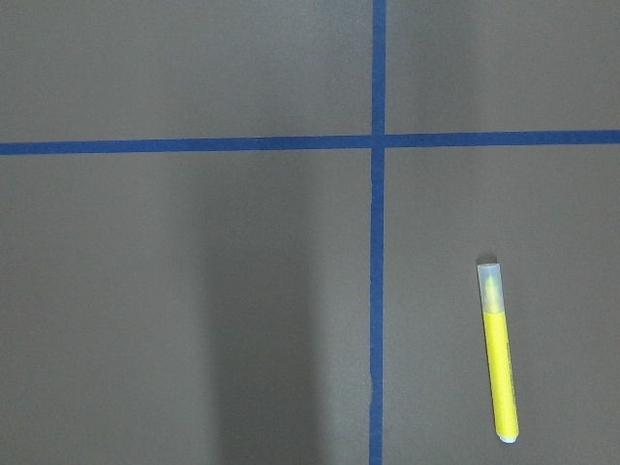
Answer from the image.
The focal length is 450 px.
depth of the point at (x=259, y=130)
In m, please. 0.353 metres
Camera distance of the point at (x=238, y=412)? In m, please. 0.366 metres
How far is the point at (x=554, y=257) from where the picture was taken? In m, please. 0.334 metres
